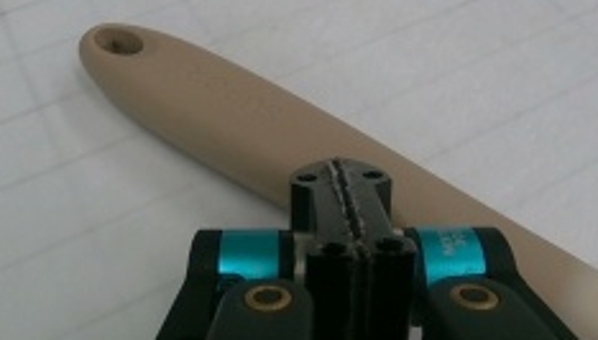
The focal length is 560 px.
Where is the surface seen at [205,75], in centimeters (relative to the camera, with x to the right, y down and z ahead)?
(-2.1, -2.1, 12.2)

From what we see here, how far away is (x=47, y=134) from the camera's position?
0.428ft

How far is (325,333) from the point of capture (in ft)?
0.244

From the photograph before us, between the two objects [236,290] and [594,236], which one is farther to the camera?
[594,236]

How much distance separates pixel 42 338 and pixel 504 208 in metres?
0.100

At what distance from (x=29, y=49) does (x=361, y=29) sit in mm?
89

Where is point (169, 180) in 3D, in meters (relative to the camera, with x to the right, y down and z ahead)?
(-0.029, 0.002, 0.123)

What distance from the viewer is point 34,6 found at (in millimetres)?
155

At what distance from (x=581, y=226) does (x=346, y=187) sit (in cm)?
6.4

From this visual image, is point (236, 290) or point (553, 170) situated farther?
point (553, 170)

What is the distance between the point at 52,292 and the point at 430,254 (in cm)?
7.6

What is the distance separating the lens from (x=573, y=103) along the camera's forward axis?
142mm

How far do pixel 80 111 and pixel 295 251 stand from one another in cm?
8.0

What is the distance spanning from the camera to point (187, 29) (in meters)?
0.152

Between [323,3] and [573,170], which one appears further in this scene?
[323,3]

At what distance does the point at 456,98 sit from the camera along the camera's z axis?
14.2 centimetres

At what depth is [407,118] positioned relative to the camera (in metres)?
0.137

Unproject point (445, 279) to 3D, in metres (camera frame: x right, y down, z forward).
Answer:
(0.018, 0.014, 0.070)

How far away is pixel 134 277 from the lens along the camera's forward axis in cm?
11.2

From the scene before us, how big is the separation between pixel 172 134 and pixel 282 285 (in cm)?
5.9

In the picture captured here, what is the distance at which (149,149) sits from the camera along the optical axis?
12.7cm

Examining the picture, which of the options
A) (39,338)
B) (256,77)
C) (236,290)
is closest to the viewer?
(236,290)

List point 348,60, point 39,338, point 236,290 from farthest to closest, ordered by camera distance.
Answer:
point 348,60
point 39,338
point 236,290
